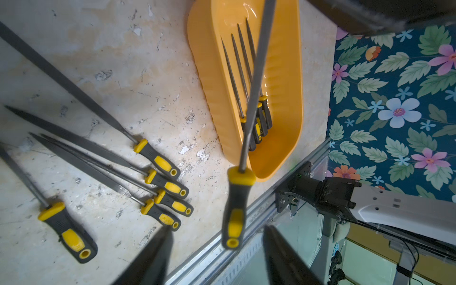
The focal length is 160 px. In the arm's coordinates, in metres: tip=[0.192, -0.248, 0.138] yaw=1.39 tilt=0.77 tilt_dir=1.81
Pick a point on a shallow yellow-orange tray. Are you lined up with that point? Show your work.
Shallow yellow-orange tray: pixel (208, 25)
Where the gripper would land if it went straight down: (152, 175)
Error right in the image ≈ 0.044 m
Error up in the image ≈ 0.141 m
Image right, in the arm's axes = (cos(yaw), sin(yaw)) = (cos(1.39), sin(1.39)) = (0.180, 0.984)
Image up, in the arm's axes = (-sin(yaw), cos(yaw)) = (-0.984, 0.180)
Move = error right × image right + error up × image up = 0.044 × (0.180, 0.984) + 0.141 × (-0.984, 0.180) = (-0.131, 0.069) m
Goal = tip + move = (0.192, -0.248) + (-0.131, 0.069) = (0.061, -0.179) m
Distance to move = √((-0.131)² + 0.069²) = 0.148 m
Lined up (within 0.02 m)? 0.148 ≥ 0.02, so no
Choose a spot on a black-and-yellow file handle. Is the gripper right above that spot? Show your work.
Black-and-yellow file handle: pixel (79, 244)
Where the gripper would land if it went straight down: (152, 175)
Error right in the image ≈ -0.069 m
Error up in the image ≈ -0.044 m
Image right, in the arm's axes = (cos(yaw), sin(yaw)) = (cos(1.39), sin(1.39)) = (0.180, 0.984)
Image up, in the arm's axes = (-sin(yaw), cos(yaw)) = (-0.984, 0.180)
Move = error right × image right + error up × image up = -0.069 × (0.180, 0.984) + (-0.044) × (-0.984, 0.180) = (0.031, -0.076) m
Goal = tip + move = (0.192, -0.248) + (0.031, -0.076) = (0.223, -0.324) m
Distance to move = √(0.031² + (-0.076)²) = 0.082 m
Lined up (within 0.02 m)? 0.082 ≥ 0.02, so no
